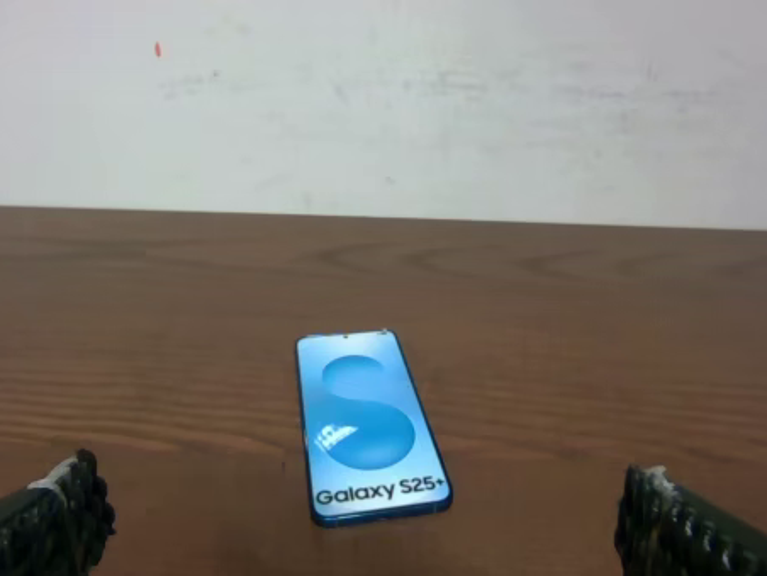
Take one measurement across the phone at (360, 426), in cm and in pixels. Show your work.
Physical size ~ 7.5 cm
Edges: (302, 433), (427, 420)
Size in the image = sqrt((427 - 302)**2 + (433 - 420)**2) = 126 px
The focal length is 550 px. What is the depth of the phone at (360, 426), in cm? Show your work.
Depth = focal length * physical size / size in the image = 550 * 7.5 / 126 = 32.7 cm
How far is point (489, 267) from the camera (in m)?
0.52
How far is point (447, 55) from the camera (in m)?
0.53
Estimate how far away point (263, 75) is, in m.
0.54
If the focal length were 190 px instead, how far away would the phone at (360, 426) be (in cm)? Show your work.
Depth = focal length * physical size / size in the image = 190 * 7.5 / 126 = 11.3 cm
